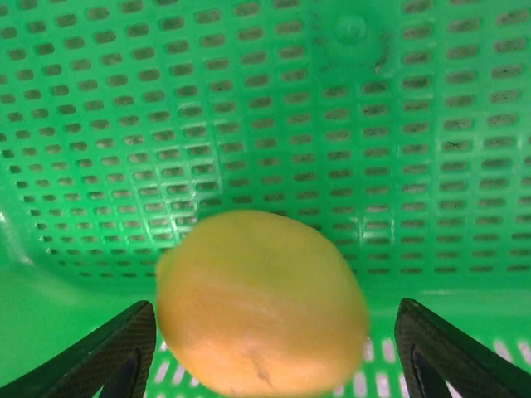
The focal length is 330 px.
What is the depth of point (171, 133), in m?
0.113
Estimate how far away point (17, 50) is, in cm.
11.1
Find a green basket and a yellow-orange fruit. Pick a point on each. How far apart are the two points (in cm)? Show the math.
Green basket: pixel (265, 99), depth ≈ 10.3 cm
Yellow-orange fruit: pixel (261, 303), depth ≈ 8.6 cm
Difference across the image ≈ 5.9 cm
Depth difference = 10.3 - 8.6 = 1.7 cm
Distance = sqrt(difference across the image^2 + depth difference^2) = sqrt(5.9^2 + 1.7^2) = 6.1 cm
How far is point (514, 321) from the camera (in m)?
0.115
